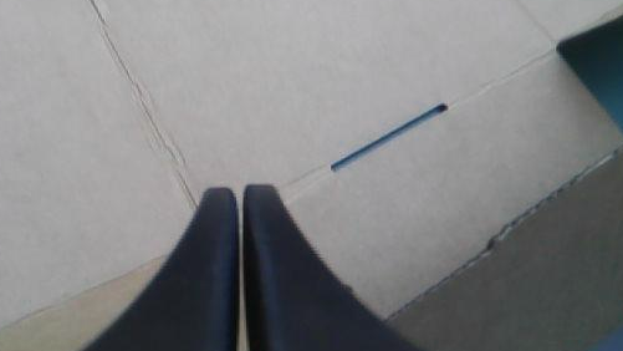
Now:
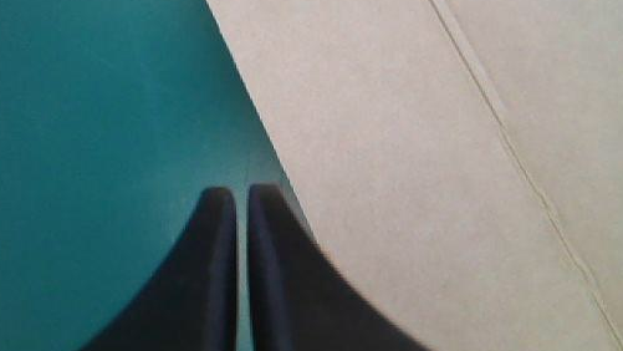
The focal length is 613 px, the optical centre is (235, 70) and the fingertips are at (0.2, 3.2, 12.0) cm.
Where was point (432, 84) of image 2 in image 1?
out of view
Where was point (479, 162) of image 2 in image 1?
[80, 58]
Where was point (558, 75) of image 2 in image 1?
out of view
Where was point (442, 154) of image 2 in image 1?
[45, 54]
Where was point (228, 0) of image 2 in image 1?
out of view
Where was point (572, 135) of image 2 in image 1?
[165, 29]
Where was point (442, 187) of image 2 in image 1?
[43, 85]
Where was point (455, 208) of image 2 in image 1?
[51, 103]
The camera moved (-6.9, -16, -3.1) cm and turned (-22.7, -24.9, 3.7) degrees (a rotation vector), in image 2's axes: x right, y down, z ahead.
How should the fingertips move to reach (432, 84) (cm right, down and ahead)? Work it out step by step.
In image 1: out of view, so can't triangulate
Depth by eye ≈ 30.3 cm
Right of the camera = (x − centre x) × depth ÷ focal length = (432 − 235) × 30.3 ÷ 613 = 9.7 cm
Down from the camera = (y − centre y) × depth ÷ focal length = (84 − 70) × 30.3 ÷ 613 = 0.7 cm
Offset = (right, down, depth) − fingertips = (9.7, 0.7, 30.3) − (0.2, 3.2, 12.0) = (9.5, -2.5, 18.3) cm
Would closing now pinch that exact spot? no
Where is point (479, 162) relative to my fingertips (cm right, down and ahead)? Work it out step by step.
In image 1: (80, 58)
Lens distortion: small
Corrected for the turn = (80, 58) rotated by (22.7, 24.9, -3.7) degrees = (344, -200)
Shift in y = -200 − 162 = -362 px
Pixels from centre = -200 − 70 = -270 px
Depth = (focal length × move down − pixels from centre × move ahead) ÷ shift = (613 × (-16) − (-270) × (-3.1)) ÷ (-362) = (-9808 − 837) ÷ (-362) = -10645 ÷ (-362) = 29.4 cm
Right of the camera = (x − centre x) × depth ÷ focal length = (479 − 235) × 29.4 ÷ 613 = 11.7 cm
Down from the camera = (y − centre y) × depth ÷ focal length = (162 − 70) × 29.4 ÷ 613 = 4.4 cm
Offset = (right, down, depth) − fingertips = (11.7, 4.4, 29.4) − (0.2, 3.2, 12.0) = (11.5, 1.2, 17.4) cm
Would closing now pinch that exact spot? no
